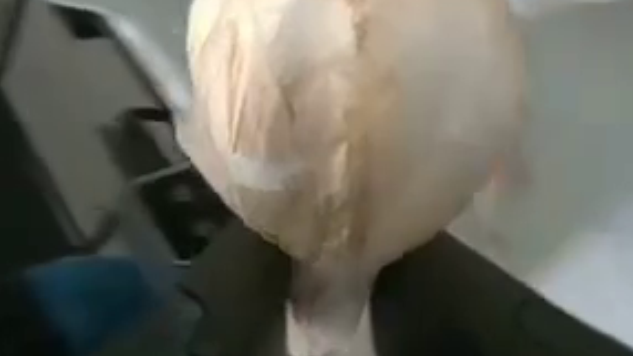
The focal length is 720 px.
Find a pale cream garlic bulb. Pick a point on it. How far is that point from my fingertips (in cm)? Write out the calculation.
Where the fingertips would meet: pixel (333, 223), depth ≈ 10.9 cm
Pale cream garlic bulb: pixel (353, 127), depth ≈ 7.8 cm
Forward = object depth − fingertip depth = 7.8 − 10.9 = -3.1 cm
Right of the fingertips ≈ -0.1 cm
Down from the fingertips ≈ -1.6 cm
Straight-line distance = √(forward² + right² + down²) = √((-3.1)² + (-0.1)² + (-1.6)²) = 3.5 cm
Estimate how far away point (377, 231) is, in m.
0.08
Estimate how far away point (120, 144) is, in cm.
32.2
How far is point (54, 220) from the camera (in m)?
2.26
